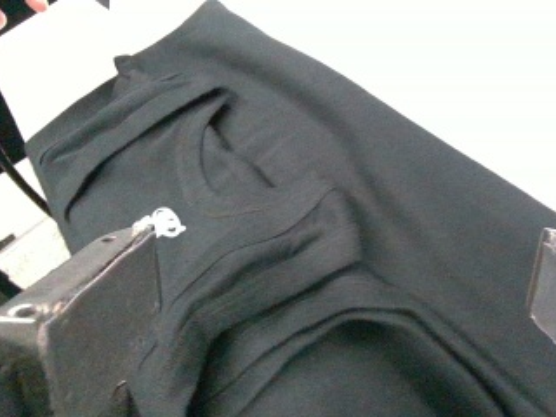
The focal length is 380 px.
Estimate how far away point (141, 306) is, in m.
0.081
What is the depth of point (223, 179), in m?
0.222
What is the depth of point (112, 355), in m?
0.070
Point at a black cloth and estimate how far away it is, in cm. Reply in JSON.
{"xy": [348, 263], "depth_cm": 15.8}
